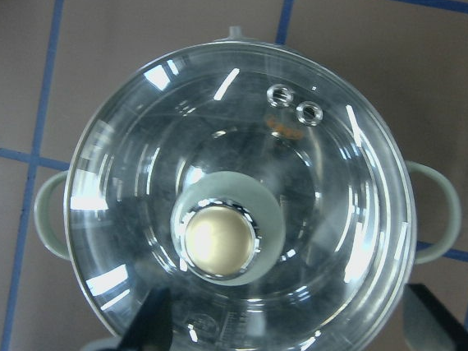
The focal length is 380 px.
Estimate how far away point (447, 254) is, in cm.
38.3
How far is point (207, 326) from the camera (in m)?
0.311
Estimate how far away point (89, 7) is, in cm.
40.8
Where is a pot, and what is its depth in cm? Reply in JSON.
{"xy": [238, 180], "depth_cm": 22.9}
